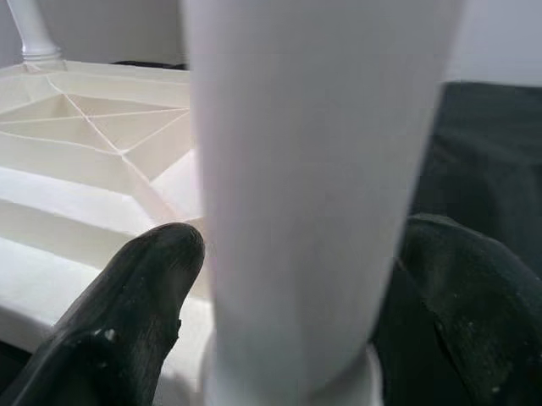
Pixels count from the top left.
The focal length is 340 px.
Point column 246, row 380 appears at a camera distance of 8 centimetres.
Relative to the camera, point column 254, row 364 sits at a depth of 8 centimetres.
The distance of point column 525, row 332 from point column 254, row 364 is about 5 centimetres.
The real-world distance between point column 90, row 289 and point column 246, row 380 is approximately 4 centimetres.
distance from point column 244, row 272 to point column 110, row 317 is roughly 3 centimetres
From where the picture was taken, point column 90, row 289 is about 6 centimetres away.
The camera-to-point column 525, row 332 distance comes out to 6 centimetres.
